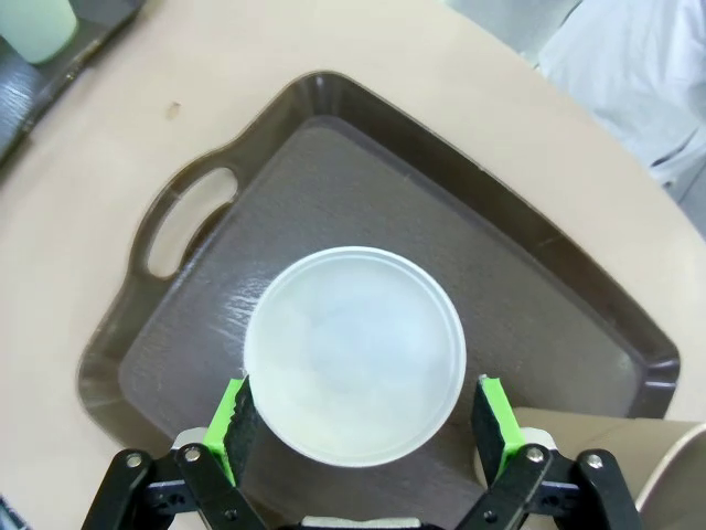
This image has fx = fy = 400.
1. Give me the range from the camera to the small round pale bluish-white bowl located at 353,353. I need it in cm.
23 cm
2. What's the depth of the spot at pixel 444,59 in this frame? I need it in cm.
30 cm
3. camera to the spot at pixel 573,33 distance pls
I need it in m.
0.35 m
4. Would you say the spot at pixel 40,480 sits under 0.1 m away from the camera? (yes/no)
no
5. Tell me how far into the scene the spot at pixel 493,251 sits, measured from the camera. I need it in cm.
27 cm
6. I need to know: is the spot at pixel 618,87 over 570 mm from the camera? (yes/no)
no
